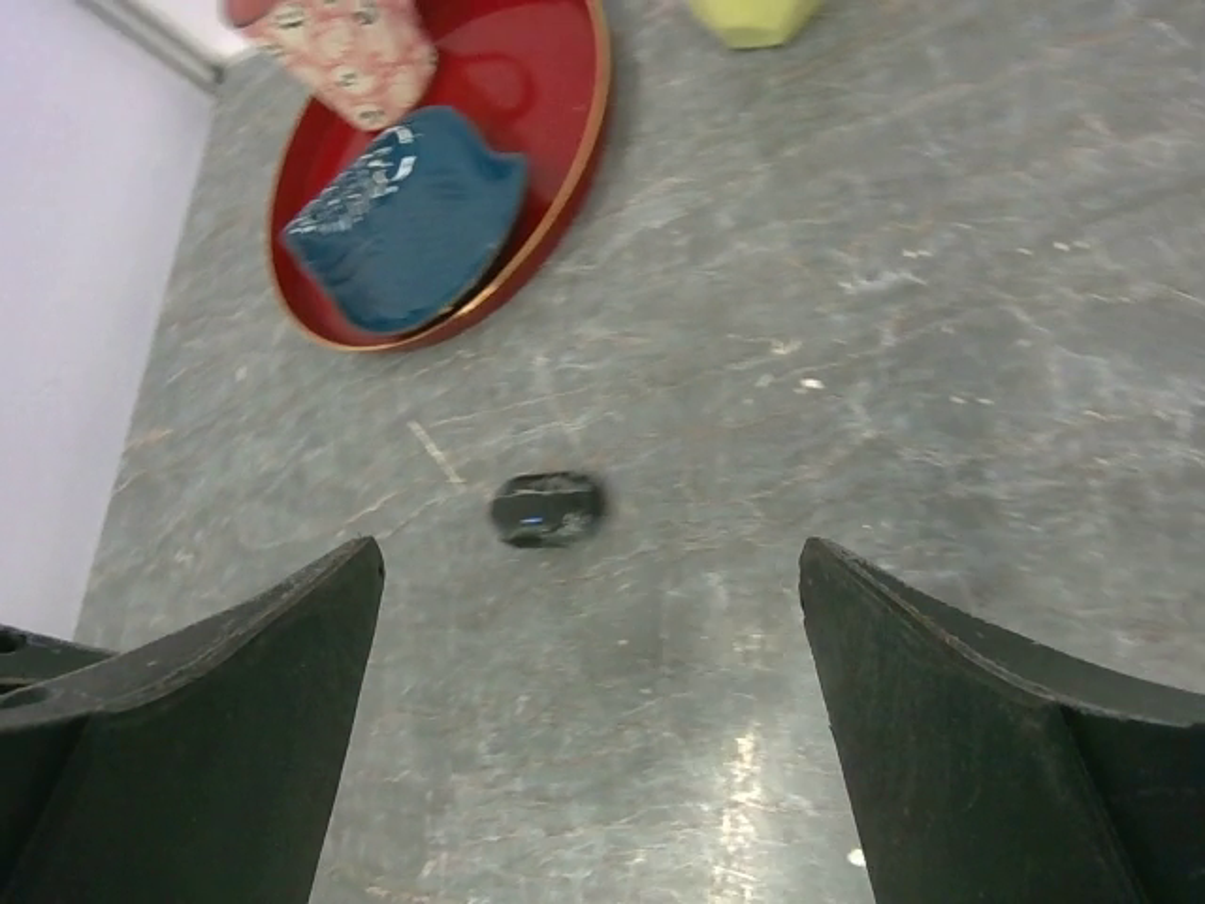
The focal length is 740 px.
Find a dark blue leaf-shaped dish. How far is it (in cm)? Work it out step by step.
Pixel: (411, 225)
Edge pixels: (334, 300), (489, 149)
Apparent size = sqrt((489 - 334)**2 + (300 - 149)**2) = 216 px
Actual size ~ 14.5 cm
Distance from the camera = focal length * actual size / apparent size = 740 * 14.5 / 216 = 49.7 cm
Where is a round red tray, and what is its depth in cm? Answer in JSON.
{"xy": [524, 64], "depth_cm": 50.4}
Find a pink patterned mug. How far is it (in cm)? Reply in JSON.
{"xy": [362, 55], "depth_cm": 49.4}
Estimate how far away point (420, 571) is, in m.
0.441
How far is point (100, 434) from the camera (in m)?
0.700
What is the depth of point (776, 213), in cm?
38.1
